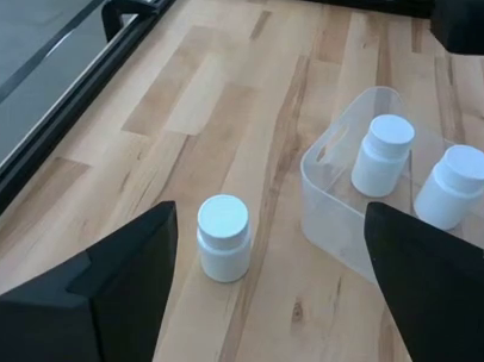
**Question:** Is the bottle at 386,142 found on the right side of the jaws from the camera's view? Yes or no?
**Answer:** yes

**Question:** Looking down the gripper's axis, how far ahead of the tips is the bottle at 386,142? Use a full sentence.
**Answer:** The remaining forward travel before the fingers are even with the bottle at 386,142 is 20.9 cm.

